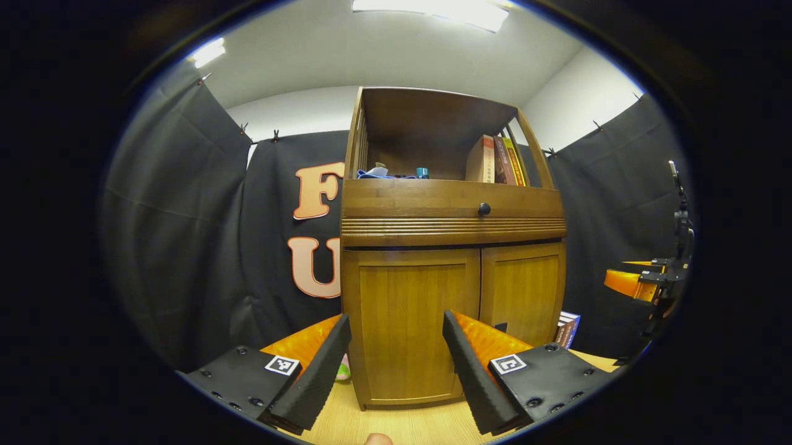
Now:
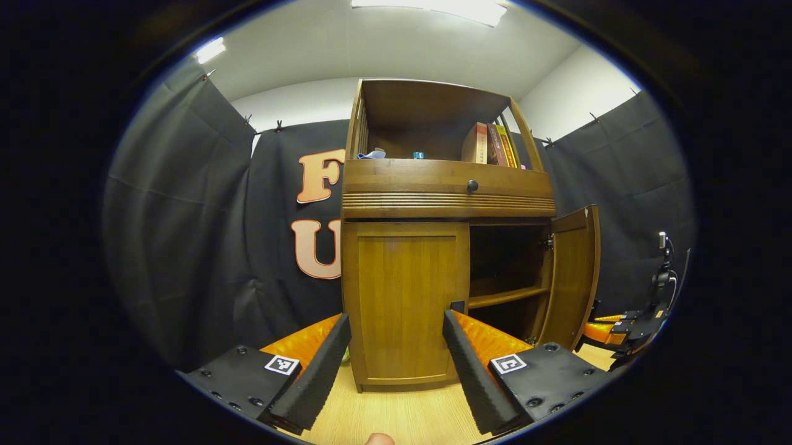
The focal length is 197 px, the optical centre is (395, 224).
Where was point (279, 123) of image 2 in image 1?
[276, 133]
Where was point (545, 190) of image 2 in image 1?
[556, 209]
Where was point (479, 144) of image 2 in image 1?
[486, 159]
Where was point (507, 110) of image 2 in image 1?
[514, 121]
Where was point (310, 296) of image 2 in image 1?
[308, 313]
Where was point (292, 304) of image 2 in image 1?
[289, 319]
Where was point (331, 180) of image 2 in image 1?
[330, 196]
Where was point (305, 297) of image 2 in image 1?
[302, 314]
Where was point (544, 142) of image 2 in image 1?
[547, 153]
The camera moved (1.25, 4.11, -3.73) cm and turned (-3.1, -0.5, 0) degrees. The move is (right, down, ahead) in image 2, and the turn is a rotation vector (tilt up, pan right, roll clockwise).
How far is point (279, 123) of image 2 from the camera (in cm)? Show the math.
Same point in image 1: (276, 133)
Lens distortion: too large to triangulate
Depth by eye ≈ 102.7 cm
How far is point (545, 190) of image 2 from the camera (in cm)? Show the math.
Same point in image 1: (556, 209)
Lens distortion: too large to triangulate
Depth by eye ≈ 42.7 cm
